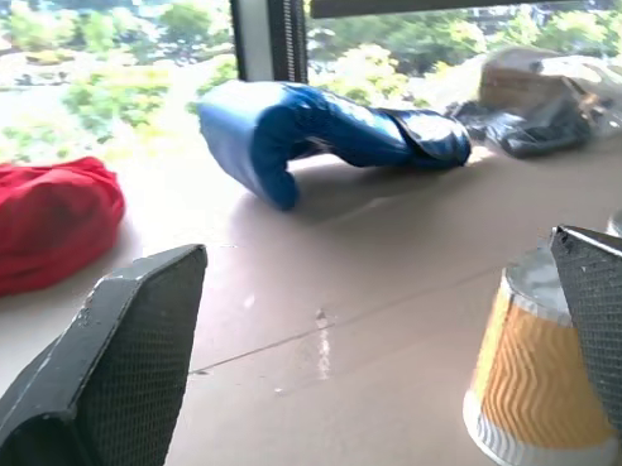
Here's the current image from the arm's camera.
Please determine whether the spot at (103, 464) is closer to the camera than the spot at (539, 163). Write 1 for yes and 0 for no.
1
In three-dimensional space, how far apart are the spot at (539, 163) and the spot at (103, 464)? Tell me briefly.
Straight line: 56.7 centimetres.
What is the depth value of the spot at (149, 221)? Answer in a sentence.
It's about 47.2 centimetres away.
